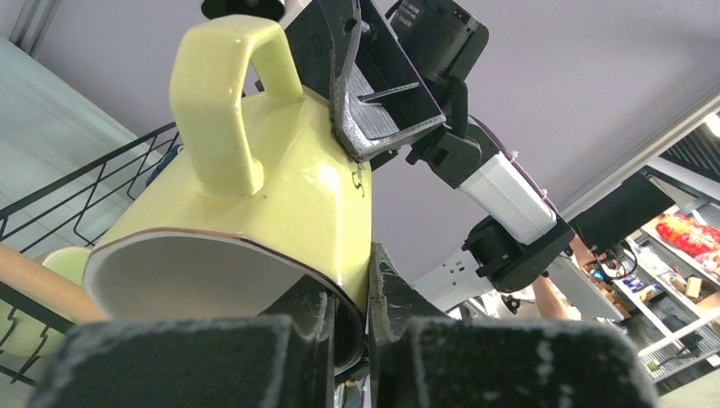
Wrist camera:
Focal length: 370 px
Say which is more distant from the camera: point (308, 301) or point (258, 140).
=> Point (258, 140) is more distant.
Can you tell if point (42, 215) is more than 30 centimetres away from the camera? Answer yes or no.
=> yes
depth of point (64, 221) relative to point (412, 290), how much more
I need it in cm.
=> 40.0 centimetres, approximately.
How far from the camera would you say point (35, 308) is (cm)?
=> Its depth is about 26.9 centimetres.
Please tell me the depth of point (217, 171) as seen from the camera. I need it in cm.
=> 8.9 centimetres.
